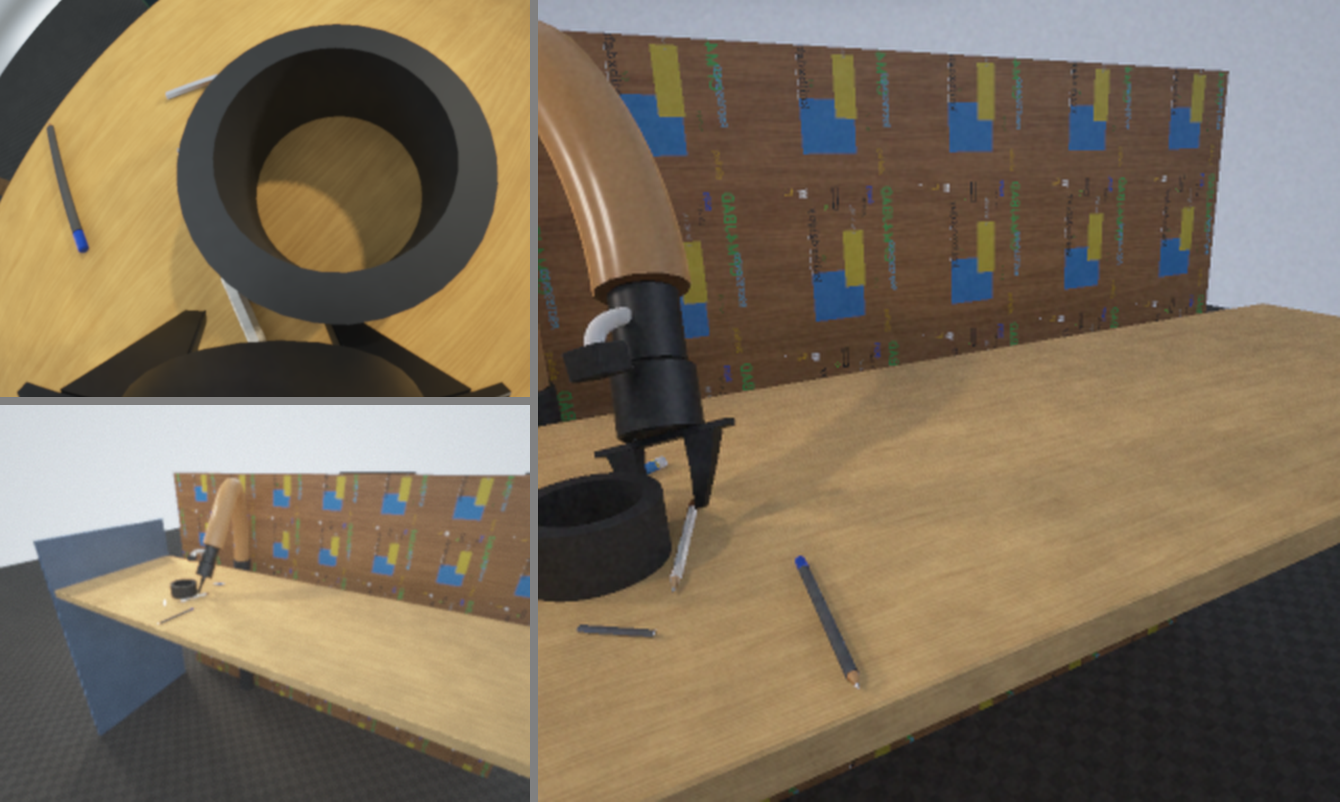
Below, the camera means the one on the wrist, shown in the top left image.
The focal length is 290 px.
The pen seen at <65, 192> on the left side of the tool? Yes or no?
Yes.
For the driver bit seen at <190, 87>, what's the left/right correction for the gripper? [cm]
4.4 to the left
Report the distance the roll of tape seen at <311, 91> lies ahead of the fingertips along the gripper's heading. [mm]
21
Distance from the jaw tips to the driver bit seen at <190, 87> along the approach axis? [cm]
7.0
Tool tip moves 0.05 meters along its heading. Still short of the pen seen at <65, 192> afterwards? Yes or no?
Yes.
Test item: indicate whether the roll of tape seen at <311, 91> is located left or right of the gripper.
right
